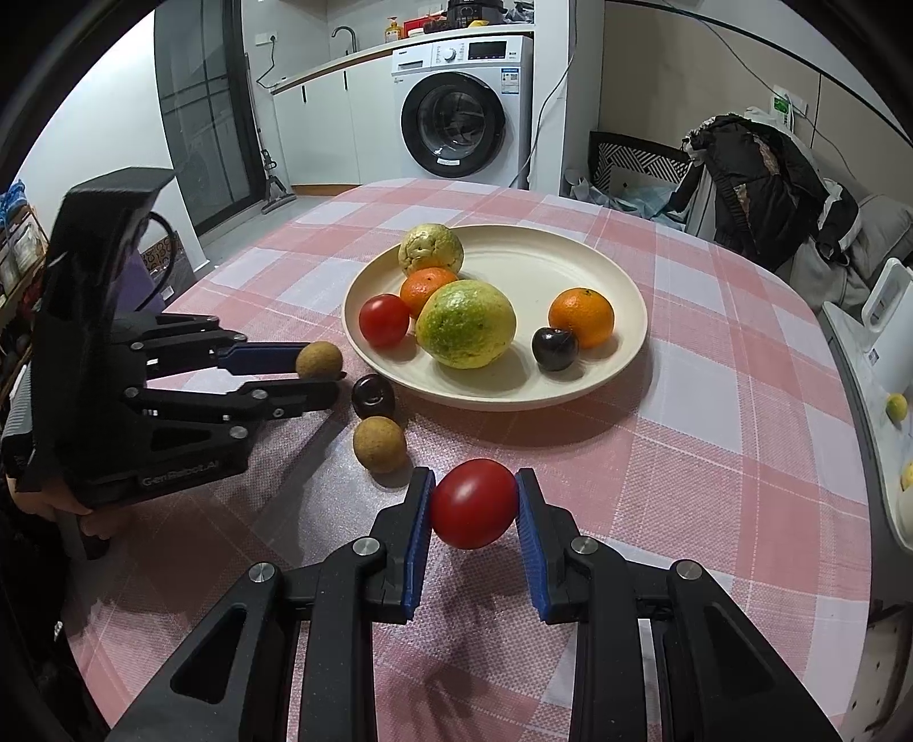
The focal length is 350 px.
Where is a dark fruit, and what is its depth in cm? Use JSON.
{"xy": [372, 395], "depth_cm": 16.4}
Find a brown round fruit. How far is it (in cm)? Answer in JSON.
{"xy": [320, 360], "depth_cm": 16.5}
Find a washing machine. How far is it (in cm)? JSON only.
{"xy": [457, 109], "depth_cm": 112.1}
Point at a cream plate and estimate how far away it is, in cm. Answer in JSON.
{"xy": [542, 257], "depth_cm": 26.9}
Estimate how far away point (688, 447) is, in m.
0.162
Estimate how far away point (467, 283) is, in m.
0.172
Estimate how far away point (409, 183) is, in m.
0.444
